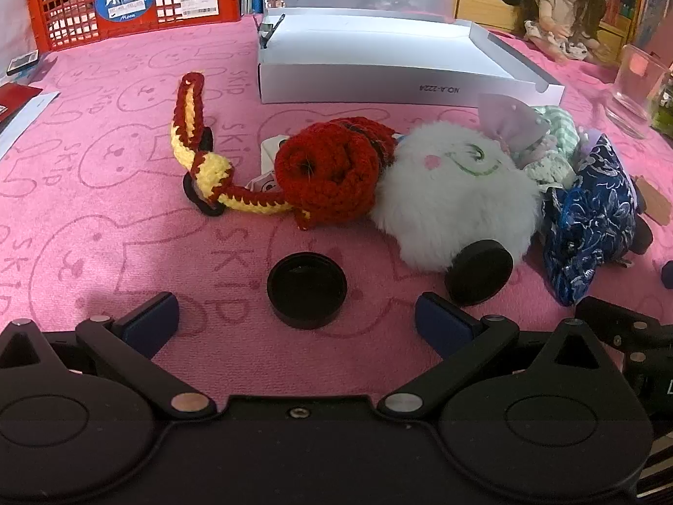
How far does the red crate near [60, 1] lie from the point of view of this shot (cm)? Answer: The camera is 44.5 centimetres from the red crate near [60, 1].
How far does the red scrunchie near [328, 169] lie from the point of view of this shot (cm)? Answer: The camera is 14.9 centimetres from the red scrunchie near [328, 169].
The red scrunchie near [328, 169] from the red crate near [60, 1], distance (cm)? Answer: My estimate is 61.4 centimetres.
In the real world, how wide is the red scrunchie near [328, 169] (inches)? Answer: roughly 2.1 inches
